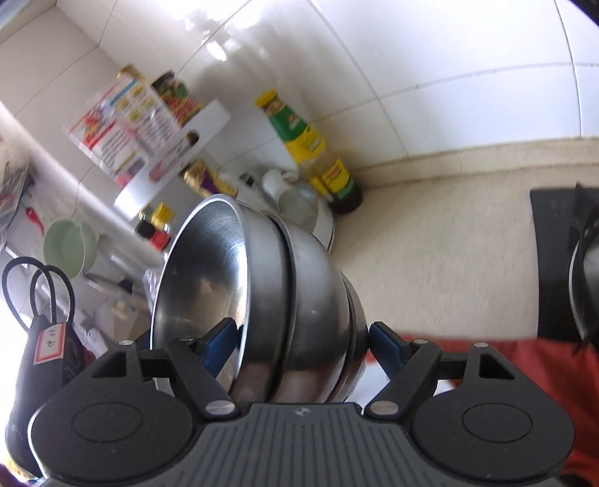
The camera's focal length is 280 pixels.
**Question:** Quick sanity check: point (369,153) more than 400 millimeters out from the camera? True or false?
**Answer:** True

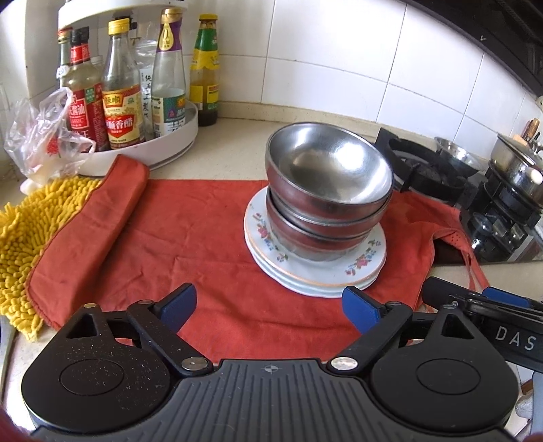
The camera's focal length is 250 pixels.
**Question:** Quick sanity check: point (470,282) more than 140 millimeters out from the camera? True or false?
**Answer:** True

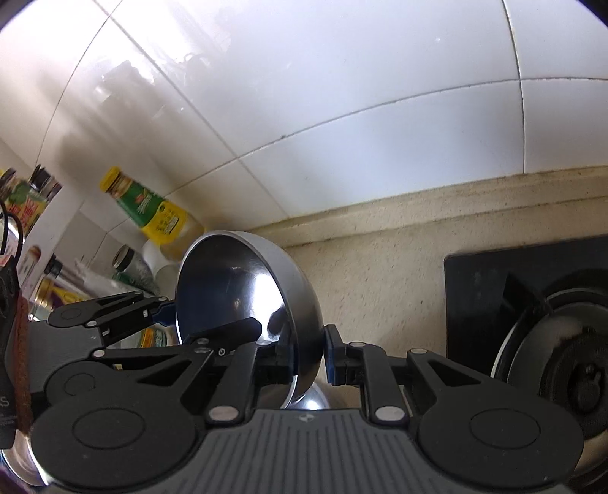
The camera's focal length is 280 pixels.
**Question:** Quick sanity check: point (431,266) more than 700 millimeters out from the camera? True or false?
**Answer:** False

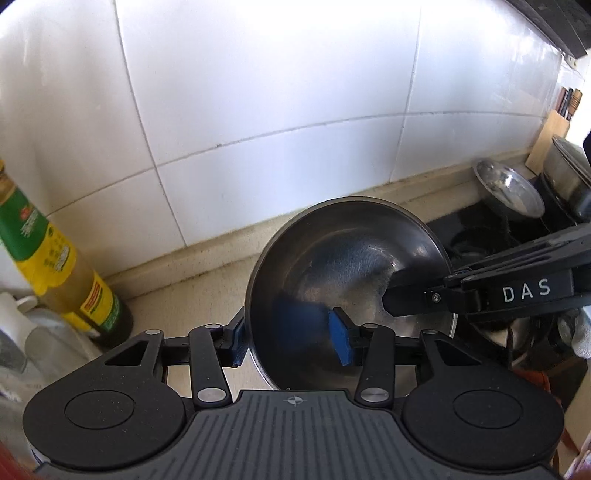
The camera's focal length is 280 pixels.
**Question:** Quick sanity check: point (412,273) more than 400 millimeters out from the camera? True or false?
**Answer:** False

